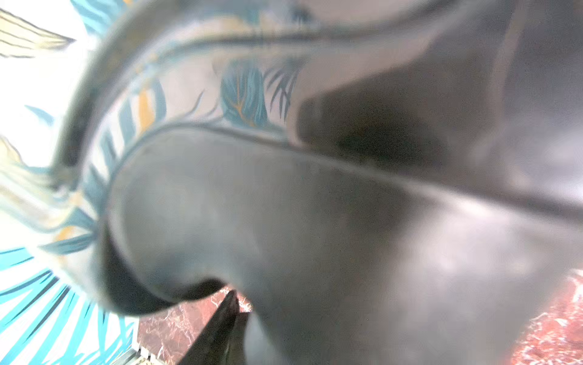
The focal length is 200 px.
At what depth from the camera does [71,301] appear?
34.1cm

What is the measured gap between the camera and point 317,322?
78 millimetres

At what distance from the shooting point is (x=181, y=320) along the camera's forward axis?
382mm

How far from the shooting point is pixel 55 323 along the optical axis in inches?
12.86

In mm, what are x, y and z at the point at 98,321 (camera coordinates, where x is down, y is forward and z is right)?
(250, 387, -366)

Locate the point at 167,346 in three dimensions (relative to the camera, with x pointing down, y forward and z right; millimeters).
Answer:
(303, 399, -243)

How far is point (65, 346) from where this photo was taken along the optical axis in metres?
0.347

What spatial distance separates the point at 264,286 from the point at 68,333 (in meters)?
0.489

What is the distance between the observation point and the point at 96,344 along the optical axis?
394 millimetres

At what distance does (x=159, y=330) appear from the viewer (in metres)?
0.404

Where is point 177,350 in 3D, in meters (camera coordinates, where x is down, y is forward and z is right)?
(0.303, 0.391, -0.218)

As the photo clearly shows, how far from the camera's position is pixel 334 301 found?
0.085 metres

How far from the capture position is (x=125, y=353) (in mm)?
454

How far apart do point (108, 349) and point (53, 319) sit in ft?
0.499
